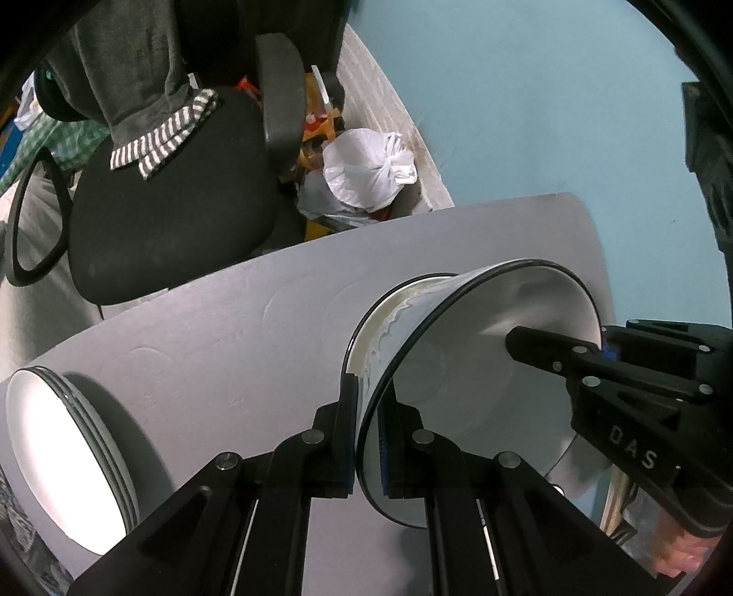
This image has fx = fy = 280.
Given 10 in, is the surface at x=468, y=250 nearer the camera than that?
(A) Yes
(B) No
A
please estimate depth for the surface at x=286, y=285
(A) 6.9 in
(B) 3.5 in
A
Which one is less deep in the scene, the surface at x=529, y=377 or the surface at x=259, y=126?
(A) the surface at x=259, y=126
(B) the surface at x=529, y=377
B
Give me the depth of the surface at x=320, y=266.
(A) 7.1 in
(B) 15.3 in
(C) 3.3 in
A
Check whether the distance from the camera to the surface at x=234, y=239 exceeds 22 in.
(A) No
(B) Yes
A
